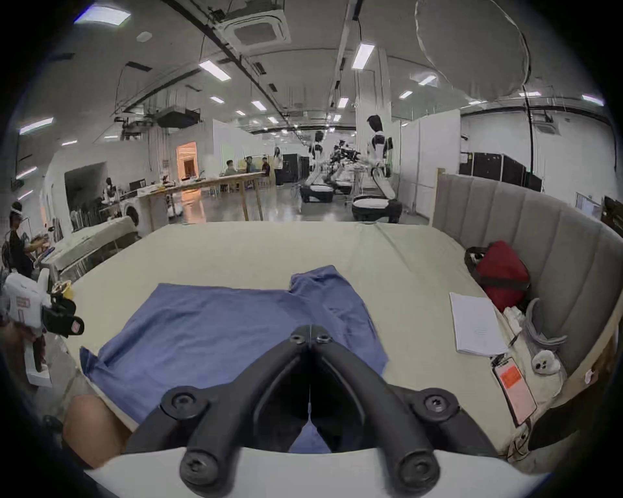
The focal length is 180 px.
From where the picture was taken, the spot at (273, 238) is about 869 millimetres away.
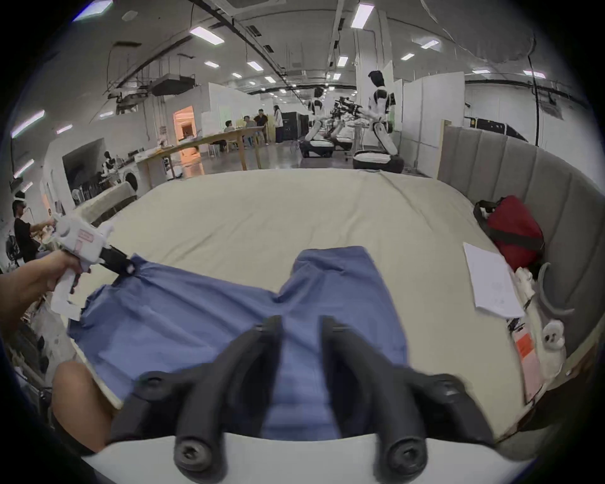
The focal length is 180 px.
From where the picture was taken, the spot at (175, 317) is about 236 millimetres away.
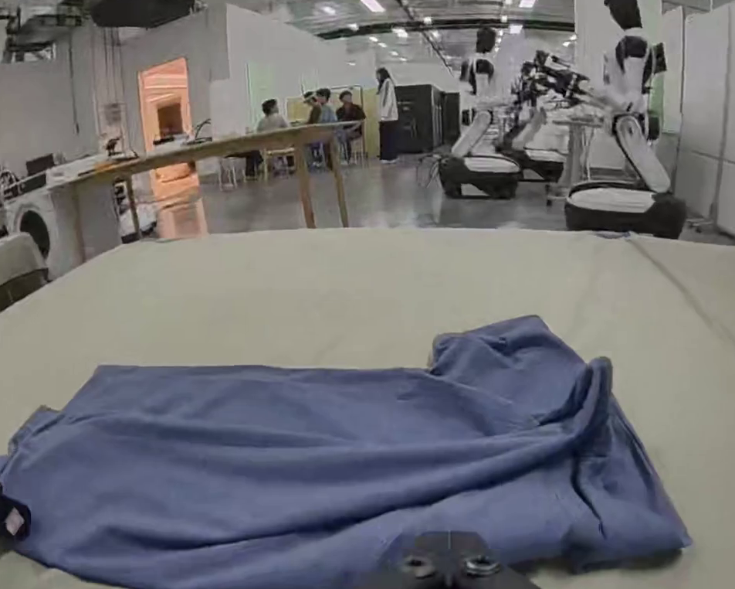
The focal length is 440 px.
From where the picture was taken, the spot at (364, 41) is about 7541 millimetres away.
